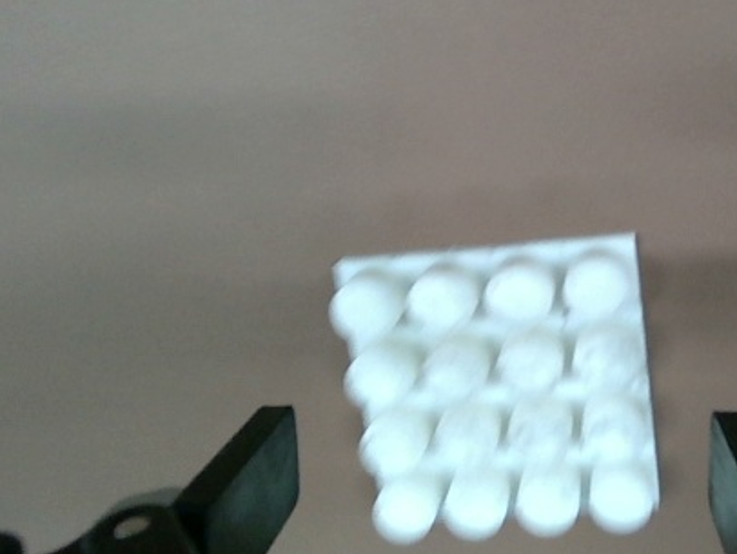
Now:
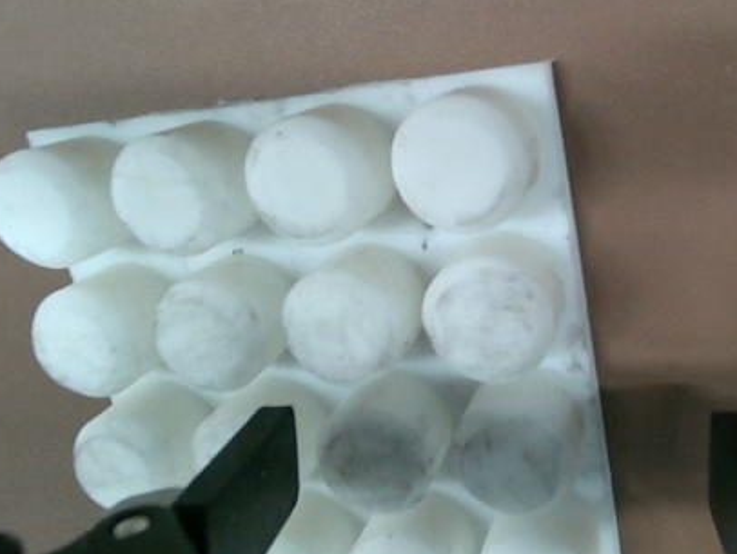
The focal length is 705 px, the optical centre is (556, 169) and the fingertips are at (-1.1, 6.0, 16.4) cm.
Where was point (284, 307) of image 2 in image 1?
[500, 359]
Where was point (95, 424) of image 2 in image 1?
[382, 419]
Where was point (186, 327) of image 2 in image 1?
[448, 368]
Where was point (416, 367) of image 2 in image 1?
[566, 389]
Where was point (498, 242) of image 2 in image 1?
[609, 324]
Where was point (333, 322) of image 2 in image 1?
[528, 367]
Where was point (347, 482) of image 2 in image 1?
[528, 447]
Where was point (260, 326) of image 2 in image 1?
[483, 367]
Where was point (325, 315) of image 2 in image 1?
[525, 364]
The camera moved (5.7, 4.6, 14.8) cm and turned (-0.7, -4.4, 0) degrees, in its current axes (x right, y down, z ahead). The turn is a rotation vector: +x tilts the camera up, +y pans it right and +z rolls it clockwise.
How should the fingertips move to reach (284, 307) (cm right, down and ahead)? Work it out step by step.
Match in image 1: (500, 359)
Lens distortion: small
Without the rotation = (500, 359) rotated by (0.7, 4.4, 0) degrees = (554, 349)
Parallax in x = 554 - 284 = 270 px
Pixels from centre = 554 - 556 = -2 px
Depth = (focal length × move right - pixels from centre × move ahead) / parallax = (705 × 5.7 - (-2) × 14.8) / 270 = (4018.5 - (-29.6)) / 270 = 4048.1 / 270 = 15.0 cm
Right of the camera = (x - centre x) × depth / focal length = (284 - 556) × 15.0 / 705 = -5.8 cm
Down from the camera = (y - centre y) × depth / focal length = (307 - 169) × 15.0 / 705 = 2.9 cm
From the fingertips = (right, down, depth) - fingertips = (-5.8, 2.9, 15.0) - (-1.1, 6.0, 16.4) = (-4.7, -3.1, -1.4) cm
Between the fingers? no
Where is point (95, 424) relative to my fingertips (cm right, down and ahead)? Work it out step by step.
Match in image 1: (382, 419)
Lens distortion: small
Without the rotation = (382, 419) rotated by (0.7, 4.4, 0) degrees = (439, 406)
Parallax in x = 439 - 95 = 344 px
Pixels from centre = 439 - 556 = -117 px
Depth = (focal length × move right - pixels from centre × move ahead) / parallax = (705 × 5.7 - (-117) × 14.8) / 344 = (4018.5 - (-1731.6)) / 344 = 5750.1 / 344 = 16.7 cm
Right of the camera ≈ -11.1 cm
Down from the camera ≈ 6.1 cm
From the fingertips = (right, down, depth) - fingertips = (-11.1, 6.1, 16.7) - (-1.1, 6.0, 16.4) = (-10.0, 0.1, 0.3) cm
Between the fingers? no
